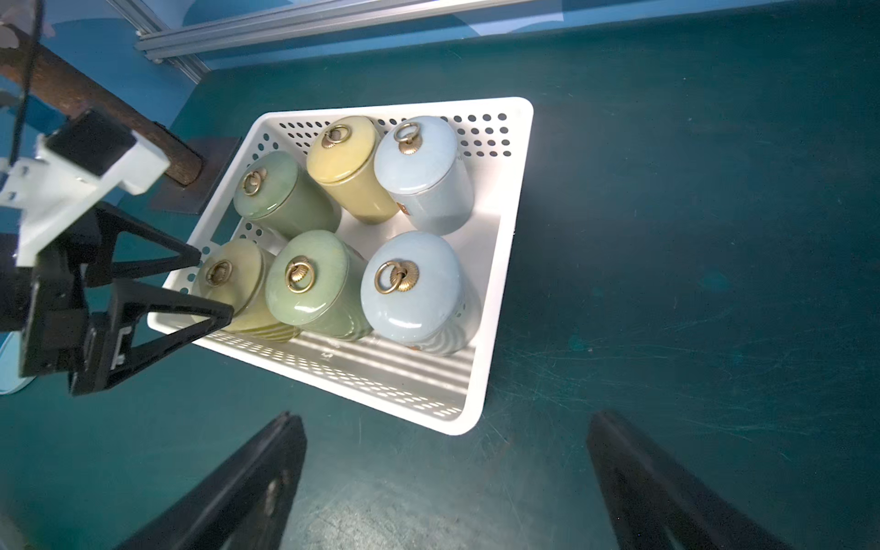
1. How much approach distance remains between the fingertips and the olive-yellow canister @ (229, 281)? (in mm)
178 millimetres
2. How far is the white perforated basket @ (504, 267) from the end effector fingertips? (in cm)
14.7 centimetres
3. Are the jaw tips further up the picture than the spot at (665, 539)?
yes
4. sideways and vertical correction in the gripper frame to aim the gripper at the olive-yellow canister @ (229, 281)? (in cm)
left: 19.3 centimetres, then down: 5.1 centimetres
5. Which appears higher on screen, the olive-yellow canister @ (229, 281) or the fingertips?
the olive-yellow canister @ (229, 281)
